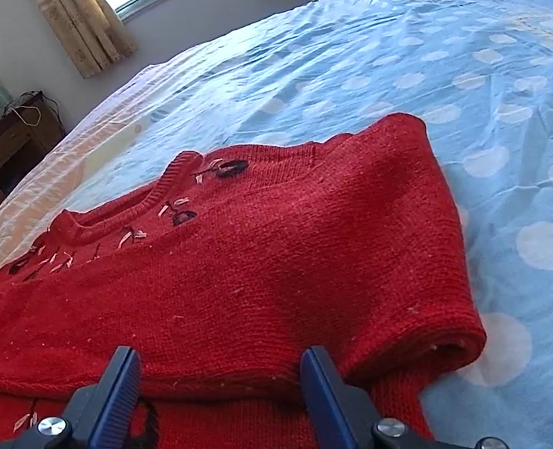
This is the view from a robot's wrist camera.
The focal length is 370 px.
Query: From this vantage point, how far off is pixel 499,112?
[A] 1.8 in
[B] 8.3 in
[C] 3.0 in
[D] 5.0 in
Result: B
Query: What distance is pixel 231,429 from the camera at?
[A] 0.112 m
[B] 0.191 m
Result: A
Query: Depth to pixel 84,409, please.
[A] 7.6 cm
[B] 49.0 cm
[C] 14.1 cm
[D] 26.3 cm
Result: A
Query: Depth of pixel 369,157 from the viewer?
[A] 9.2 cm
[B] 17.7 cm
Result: B
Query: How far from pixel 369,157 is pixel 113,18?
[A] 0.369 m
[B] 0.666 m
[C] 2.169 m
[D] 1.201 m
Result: C
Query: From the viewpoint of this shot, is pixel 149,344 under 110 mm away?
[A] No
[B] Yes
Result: A
